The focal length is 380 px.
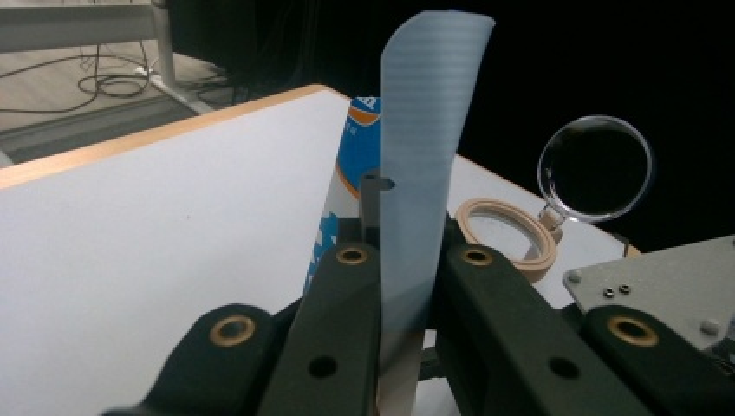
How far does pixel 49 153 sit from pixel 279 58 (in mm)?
961

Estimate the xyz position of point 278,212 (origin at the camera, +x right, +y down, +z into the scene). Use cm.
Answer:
(-9.2, 0.4, 38.7)

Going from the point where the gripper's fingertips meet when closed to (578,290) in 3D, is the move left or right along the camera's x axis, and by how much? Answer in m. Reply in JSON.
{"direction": "right", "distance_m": 0.088}

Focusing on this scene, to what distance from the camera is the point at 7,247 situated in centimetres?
29.0

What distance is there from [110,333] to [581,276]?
294mm

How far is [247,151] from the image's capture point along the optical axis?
0.46m

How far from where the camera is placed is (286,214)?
15.27 inches

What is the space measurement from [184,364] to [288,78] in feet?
6.08

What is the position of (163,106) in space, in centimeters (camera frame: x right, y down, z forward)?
(-93.6, -46.7, 171.9)

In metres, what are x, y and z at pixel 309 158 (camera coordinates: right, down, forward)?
(-0.073, -0.063, 0.476)

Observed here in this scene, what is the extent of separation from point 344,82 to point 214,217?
1399 mm

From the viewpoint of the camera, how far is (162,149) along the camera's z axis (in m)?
0.43

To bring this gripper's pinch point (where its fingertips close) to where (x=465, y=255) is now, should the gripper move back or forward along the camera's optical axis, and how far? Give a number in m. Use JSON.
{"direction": "back", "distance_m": 0.033}

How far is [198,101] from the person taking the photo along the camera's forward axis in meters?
1.81

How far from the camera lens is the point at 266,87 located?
186.5cm

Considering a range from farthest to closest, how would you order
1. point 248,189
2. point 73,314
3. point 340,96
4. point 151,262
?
1. point 340,96
2. point 248,189
3. point 151,262
4. point 73,314

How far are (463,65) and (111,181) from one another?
0.41 m

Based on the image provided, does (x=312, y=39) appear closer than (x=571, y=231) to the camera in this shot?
No

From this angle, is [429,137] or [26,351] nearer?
[429,137]

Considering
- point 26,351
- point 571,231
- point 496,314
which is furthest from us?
point 571,231

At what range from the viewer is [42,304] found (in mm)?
262

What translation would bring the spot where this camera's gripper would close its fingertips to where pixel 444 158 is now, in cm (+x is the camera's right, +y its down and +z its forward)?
(0.5, -1.1, -4.0)

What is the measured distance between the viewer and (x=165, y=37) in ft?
5.58

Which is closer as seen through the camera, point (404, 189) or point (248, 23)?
point (404, 189)

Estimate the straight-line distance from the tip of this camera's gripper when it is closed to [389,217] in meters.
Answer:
0.04

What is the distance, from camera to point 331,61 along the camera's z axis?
5.270 ft

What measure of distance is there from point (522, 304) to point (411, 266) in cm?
2.2
